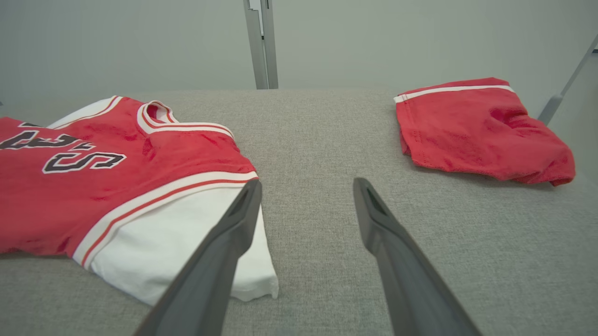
Q1. What's the camera depth reading for the surface at (471, 98)? Roughly is fine. Write numbers in words.
A1. Two hundred seventy-six millimetres.

Q2. If you stretched a string from the surface at (54, 177) straight to the surface at (202, 85), how long would it be? Roughly is fine. Write numbers in words.
A2. Six hundred thirty-five millimetres.

Q3. How far is the surface at (471, 98) from the surface at (69, 269)? Roughly is fine. Write numbers in words.
A3. Four hundred thirty-four millimetres.

Q4. Who's closer to the camera, the surface at (476, 291) or the surface at (213, 74)?
A4. The surface at (476, 291).

Q5. Give me the range from the camera to the surface at (69, 269). Roughly is fine. Write numbers in words.
A5. One hundred sixty-nine millimetres.

Q6. Distance, the surface at (415, 136) to the surface at (213, 74)? Roughly is fine. Write numbers in words.
A6. Six hundred eighty-one millimetres.

Q7. Estimate depth: the surface at (415, 136). Roughly is fine. Write numbers in words.
A7. Two hundred fifty-six millimetres.

Q8. Depth reading at the surface at (54, 177)? Roughly is fine. Write numbers in words.
A8. Two hundred one millimetres.

